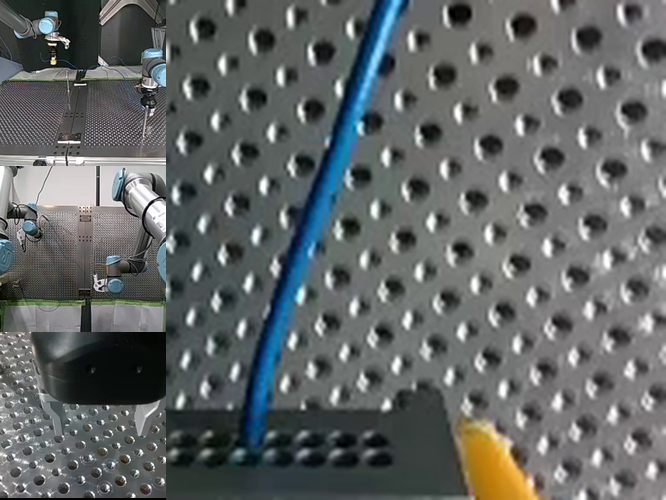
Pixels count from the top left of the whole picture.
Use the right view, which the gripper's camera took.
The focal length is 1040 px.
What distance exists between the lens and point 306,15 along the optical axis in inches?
13.37

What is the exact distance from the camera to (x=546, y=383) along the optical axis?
1.284 feet

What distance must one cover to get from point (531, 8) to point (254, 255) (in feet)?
0.417

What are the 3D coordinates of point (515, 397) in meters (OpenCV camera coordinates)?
(0.036, 0.055, 0.395)

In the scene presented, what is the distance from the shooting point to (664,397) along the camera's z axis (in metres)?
0.394

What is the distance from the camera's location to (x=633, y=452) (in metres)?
0.402

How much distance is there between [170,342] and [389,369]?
0.280 ft

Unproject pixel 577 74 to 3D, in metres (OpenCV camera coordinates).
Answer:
(0.050, -0.055, 0.343)

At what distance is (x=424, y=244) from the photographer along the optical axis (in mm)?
371

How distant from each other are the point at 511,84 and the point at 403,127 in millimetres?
37

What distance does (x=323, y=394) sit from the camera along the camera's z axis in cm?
40.1

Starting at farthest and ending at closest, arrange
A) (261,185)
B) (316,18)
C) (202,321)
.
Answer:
(202,321) > (261,185) > (316,18)

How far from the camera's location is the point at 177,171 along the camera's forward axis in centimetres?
36.4

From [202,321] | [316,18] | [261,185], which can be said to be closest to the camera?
[316,18]

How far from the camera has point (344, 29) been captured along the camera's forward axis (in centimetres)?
34.0

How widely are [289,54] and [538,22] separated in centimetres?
7.9

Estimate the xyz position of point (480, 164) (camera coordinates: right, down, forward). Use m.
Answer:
(0.021, -0.028, 0.357)

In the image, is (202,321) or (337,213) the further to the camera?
(202,321)

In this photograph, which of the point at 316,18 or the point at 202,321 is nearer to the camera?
the point at 316,18

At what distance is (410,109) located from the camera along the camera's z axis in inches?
13.81

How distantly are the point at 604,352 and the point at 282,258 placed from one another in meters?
0.120

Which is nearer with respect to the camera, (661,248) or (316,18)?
(316,18)

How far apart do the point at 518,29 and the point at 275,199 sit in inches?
3.89
